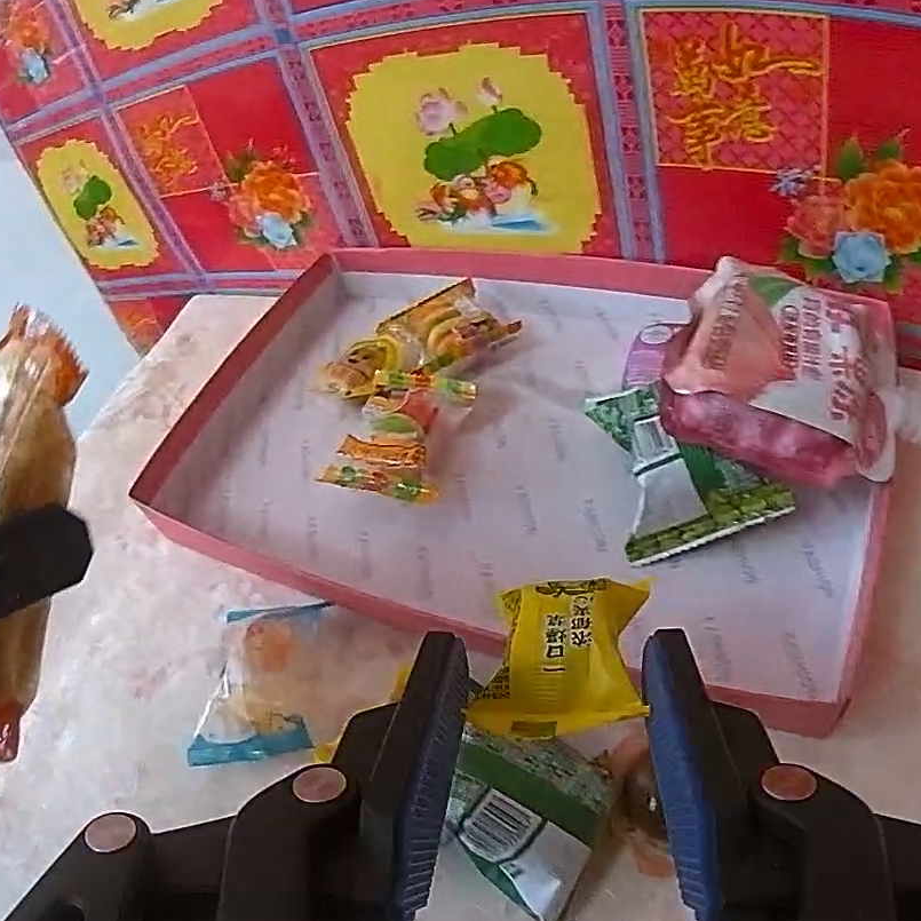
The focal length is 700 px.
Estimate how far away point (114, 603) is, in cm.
26.1
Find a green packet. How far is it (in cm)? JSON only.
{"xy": [700, 493], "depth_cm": 22.1}
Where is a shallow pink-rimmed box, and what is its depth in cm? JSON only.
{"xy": [541, 493], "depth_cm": 26.2}
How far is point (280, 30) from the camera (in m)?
0.245
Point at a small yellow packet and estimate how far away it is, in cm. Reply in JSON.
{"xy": [560, 680], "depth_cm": 11.5}
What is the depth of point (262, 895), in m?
0.055
